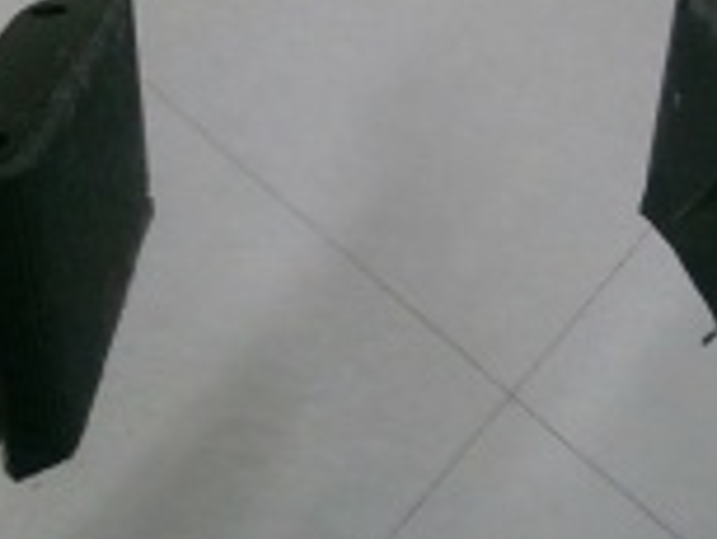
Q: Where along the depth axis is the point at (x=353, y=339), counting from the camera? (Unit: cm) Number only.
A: 14.8
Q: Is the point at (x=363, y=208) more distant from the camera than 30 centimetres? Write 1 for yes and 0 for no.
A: 0
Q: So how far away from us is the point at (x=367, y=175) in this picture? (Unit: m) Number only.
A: 0.159
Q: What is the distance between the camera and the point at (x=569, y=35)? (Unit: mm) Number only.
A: 173
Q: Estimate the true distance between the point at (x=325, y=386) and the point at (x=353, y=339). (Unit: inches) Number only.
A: 0.3
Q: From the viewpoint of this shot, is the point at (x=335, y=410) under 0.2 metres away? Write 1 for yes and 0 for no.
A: 1
